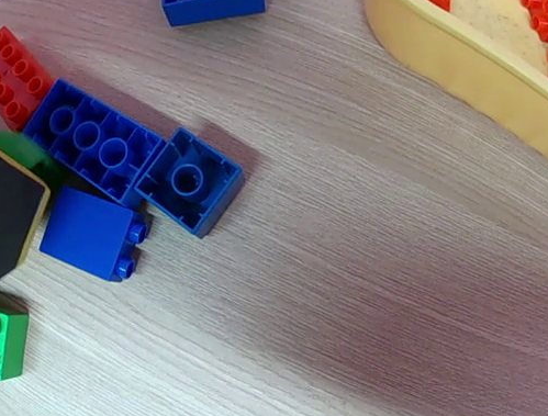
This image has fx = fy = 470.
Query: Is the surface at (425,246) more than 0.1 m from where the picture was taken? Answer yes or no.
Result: yes
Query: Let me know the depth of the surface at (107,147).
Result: 0.185 m
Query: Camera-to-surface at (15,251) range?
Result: 0.153 m
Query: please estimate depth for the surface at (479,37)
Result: 0.141 m
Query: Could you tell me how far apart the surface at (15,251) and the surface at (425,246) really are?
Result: 0.168 m
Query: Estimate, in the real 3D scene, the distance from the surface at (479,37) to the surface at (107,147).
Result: 0.153 m
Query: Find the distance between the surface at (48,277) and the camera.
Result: 0.196 m
